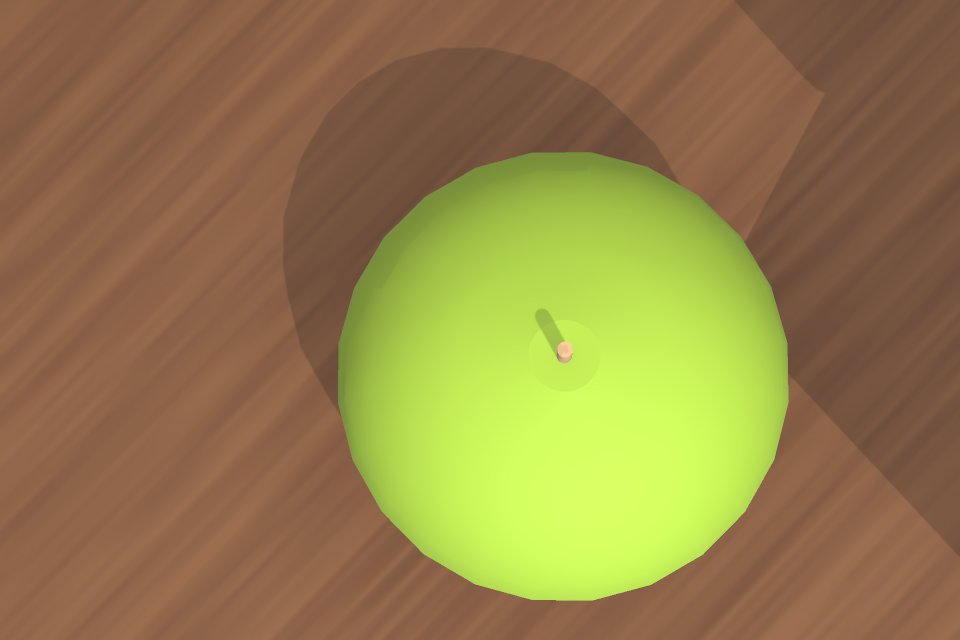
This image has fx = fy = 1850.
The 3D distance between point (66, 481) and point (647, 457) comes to 13 cm.
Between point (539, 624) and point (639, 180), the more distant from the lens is point (539, 624).
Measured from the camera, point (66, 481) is 38 cm away.
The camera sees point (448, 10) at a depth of 39 cm.
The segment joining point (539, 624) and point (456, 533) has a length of 6 cm.
